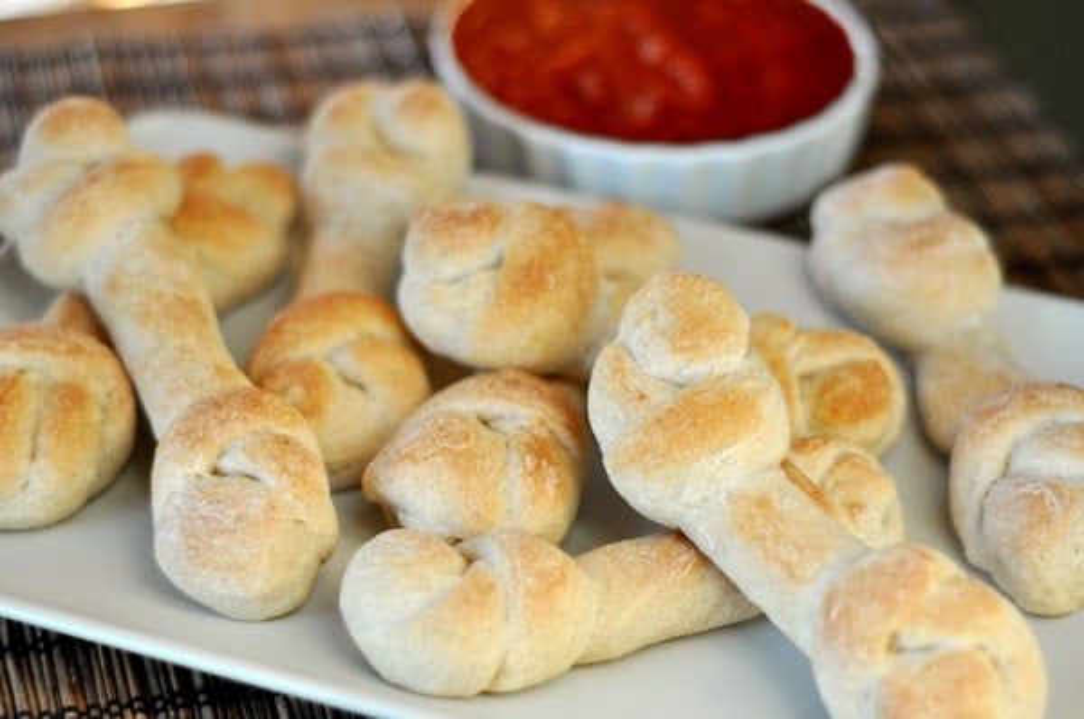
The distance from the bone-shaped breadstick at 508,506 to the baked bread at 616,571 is 2.9cm.
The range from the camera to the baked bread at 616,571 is 52.4cm.
